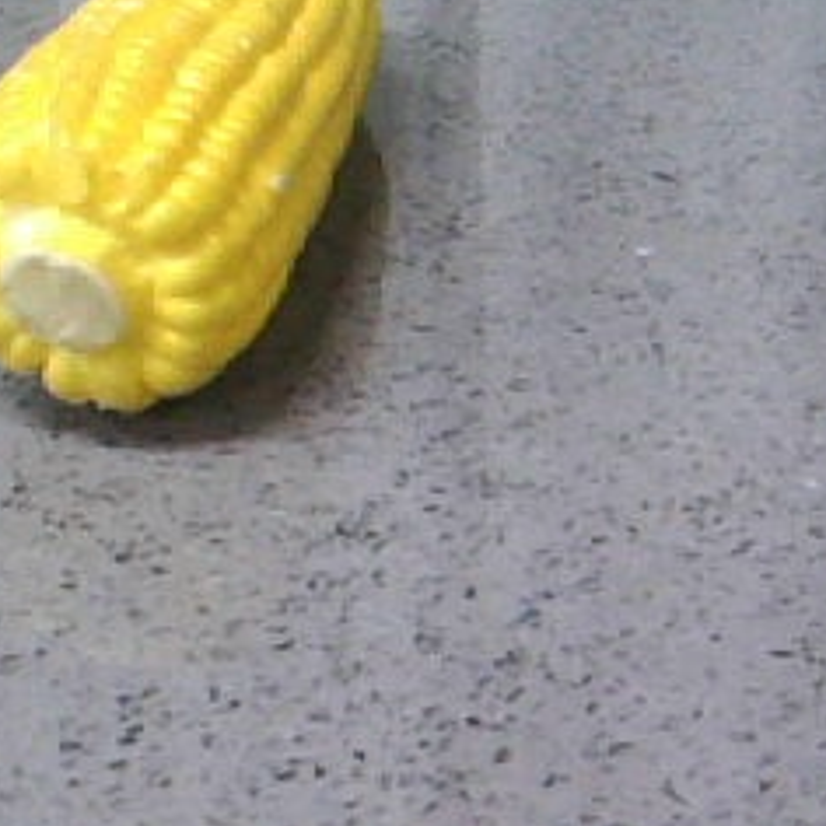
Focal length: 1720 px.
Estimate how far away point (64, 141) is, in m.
0.24
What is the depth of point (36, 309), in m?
0.24
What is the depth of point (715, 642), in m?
0.22
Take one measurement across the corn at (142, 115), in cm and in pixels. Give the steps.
Real span ≈ 5.3 cm
Edge pixels: (56, 30), (294, 267)
Span in pixels = √((294 − 56)² + (267 − 30)²) = 336 px
